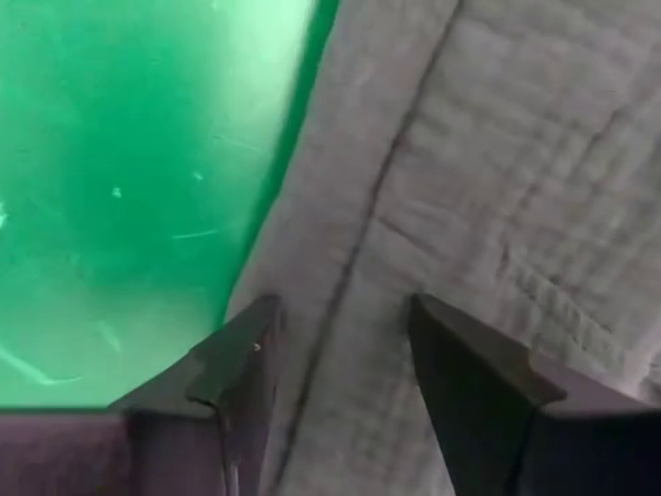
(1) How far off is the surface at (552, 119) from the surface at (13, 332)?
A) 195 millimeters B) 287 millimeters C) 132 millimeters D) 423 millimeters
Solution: C
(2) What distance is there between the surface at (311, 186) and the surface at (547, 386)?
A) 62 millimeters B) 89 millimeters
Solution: A
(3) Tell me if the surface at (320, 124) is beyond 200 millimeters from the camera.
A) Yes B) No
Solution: B
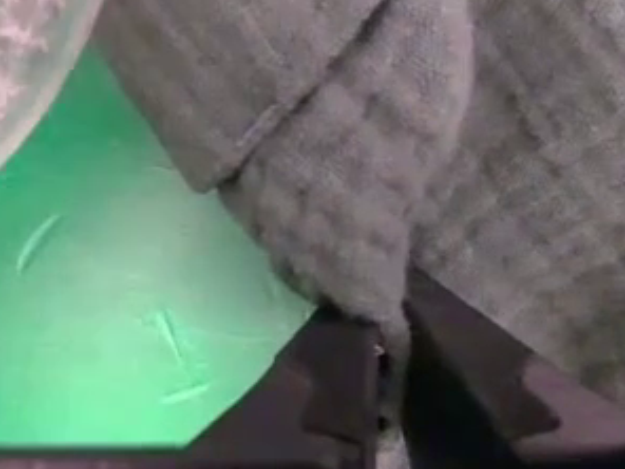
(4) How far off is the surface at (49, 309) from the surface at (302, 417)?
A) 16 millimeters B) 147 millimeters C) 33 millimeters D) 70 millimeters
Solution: D
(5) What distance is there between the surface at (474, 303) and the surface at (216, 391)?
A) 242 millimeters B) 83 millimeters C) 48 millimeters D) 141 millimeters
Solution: C
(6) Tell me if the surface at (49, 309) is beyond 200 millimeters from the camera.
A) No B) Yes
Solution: A
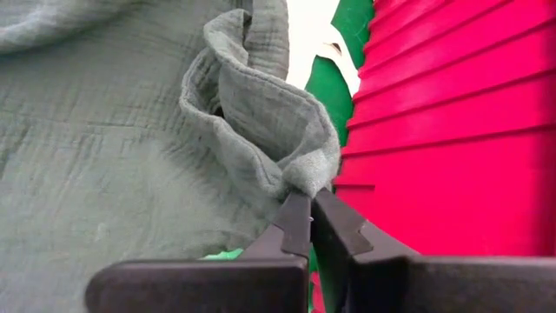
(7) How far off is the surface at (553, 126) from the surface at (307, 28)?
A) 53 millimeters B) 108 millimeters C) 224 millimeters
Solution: C
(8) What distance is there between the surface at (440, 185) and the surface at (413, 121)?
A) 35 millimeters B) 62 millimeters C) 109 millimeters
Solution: B
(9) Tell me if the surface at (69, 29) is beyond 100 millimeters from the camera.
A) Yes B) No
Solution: A
